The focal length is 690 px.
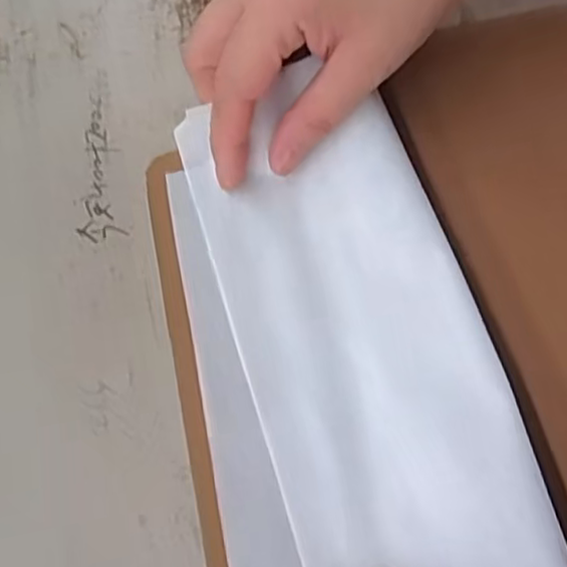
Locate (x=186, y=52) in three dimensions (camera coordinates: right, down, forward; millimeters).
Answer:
(-40, -94, 275)

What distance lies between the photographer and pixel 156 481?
0.878ft

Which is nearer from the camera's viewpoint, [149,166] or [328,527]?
[328,527]

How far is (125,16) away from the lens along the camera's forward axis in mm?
322

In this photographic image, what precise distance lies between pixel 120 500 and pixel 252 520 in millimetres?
50

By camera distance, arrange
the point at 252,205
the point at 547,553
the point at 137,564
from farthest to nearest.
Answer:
1. the point at 252,205
2. the point at 137,564
3. the point at 547,553

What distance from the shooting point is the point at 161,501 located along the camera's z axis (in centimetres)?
26.6

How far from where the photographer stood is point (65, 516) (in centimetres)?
26.6

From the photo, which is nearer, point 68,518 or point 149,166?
point 68,518

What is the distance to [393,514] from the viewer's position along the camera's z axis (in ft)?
0.836

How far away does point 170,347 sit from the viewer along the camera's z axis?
11.07 inches

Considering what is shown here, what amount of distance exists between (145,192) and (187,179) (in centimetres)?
1.9

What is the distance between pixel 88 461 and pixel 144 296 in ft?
0.216

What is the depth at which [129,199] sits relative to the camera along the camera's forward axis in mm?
296

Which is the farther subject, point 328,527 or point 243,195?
point 243,195

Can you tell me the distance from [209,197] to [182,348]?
6.5 cm

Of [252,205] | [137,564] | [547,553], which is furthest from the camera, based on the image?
[252,205]

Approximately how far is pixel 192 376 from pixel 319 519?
7.2 centimetres

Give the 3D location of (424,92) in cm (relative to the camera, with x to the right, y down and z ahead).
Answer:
(6.3, -8.5, 30.1)

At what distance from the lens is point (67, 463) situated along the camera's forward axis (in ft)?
0.883

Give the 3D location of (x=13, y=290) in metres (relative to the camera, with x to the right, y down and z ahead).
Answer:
(-0.109, 0.002, 0.280)

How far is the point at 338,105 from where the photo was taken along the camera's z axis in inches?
10.64

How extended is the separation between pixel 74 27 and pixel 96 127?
0.180 feet
